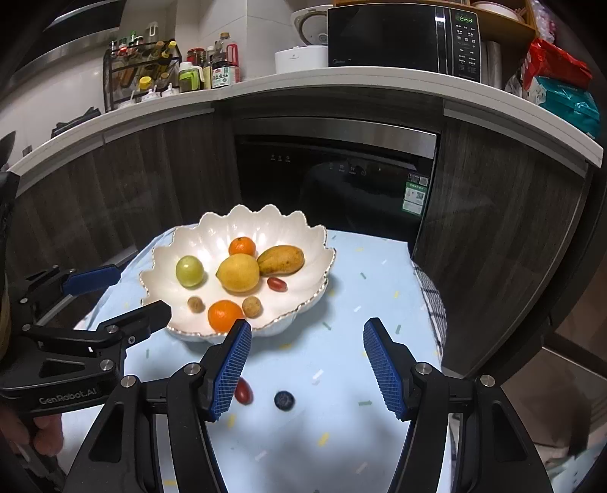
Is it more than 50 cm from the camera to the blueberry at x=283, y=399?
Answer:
no
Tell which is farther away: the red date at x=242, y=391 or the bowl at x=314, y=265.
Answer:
It would be the bowl.
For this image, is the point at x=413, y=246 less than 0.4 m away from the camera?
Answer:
no
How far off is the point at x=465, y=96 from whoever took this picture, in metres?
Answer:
It's about 0.237 m away.
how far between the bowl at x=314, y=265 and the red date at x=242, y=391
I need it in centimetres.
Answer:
I get 20.3 cm.
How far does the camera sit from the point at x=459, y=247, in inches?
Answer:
I'd estimate 16.3 in.
